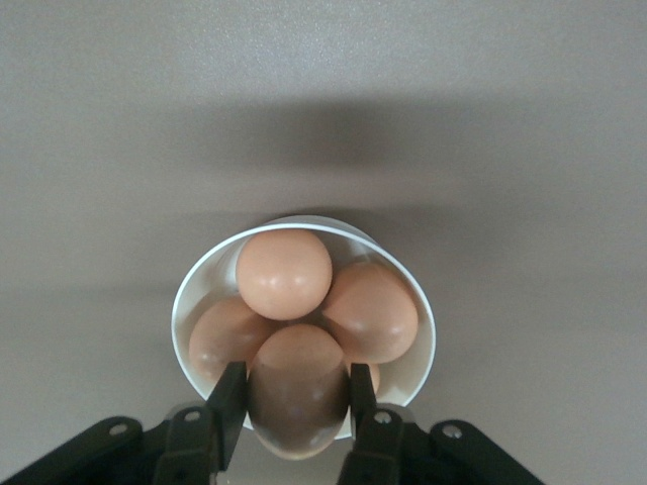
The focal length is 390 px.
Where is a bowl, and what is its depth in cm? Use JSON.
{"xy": [209, 282], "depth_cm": 19.2}
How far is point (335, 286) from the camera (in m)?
0.175
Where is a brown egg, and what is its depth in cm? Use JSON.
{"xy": [284, 267], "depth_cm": 15.5}
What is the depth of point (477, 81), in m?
0.172
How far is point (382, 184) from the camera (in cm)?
19.2
